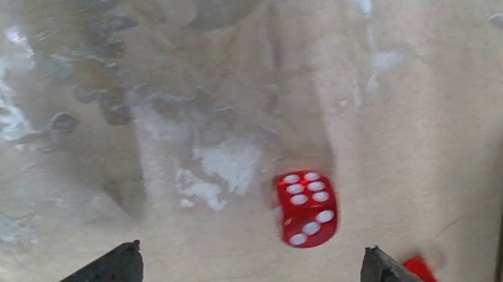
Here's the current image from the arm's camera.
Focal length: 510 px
Input: Tell me the distance from the camera to the dice at 303,188.
Output: 0.154 m.
Input: need width of the dice at 303,188
Output: 0.018 m.
